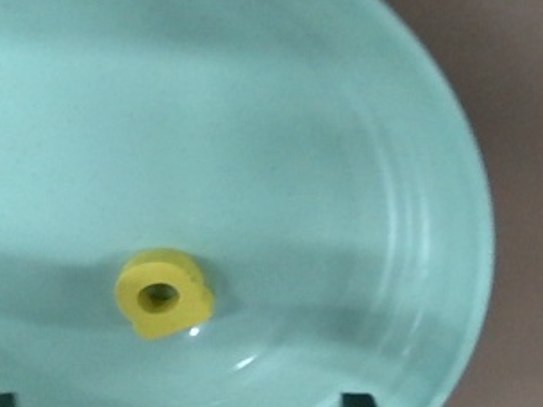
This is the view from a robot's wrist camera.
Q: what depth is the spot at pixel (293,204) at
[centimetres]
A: The depth is 19.1 cm.
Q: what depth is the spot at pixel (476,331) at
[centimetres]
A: The depth is 18.2 cm.
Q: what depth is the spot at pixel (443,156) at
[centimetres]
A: The depth is 16.5 cm.
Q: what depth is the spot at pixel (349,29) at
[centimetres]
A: The depth is 15.5 cm.
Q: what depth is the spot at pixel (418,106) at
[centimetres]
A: The depth is 16.0 cm.
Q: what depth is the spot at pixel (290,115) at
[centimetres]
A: The depth is 17.8 cm.
